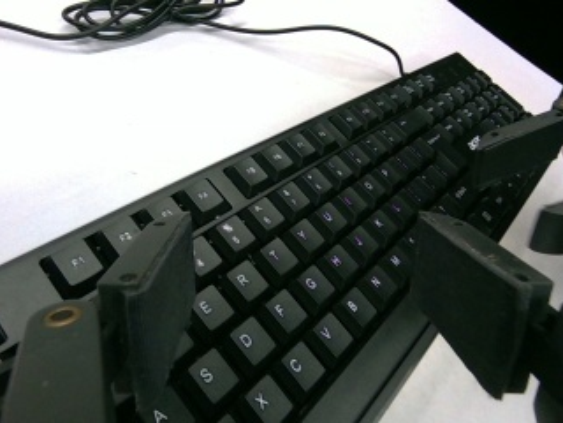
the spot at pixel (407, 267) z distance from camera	18.9 cm
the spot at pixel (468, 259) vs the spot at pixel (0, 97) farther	the spot at pixel (0, 97)
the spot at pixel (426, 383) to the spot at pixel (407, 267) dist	5.4 cm
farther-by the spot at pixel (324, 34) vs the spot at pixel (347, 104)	8.4 cm
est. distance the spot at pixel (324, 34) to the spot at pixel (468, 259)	31.1 cm
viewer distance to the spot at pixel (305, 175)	19.7 cm
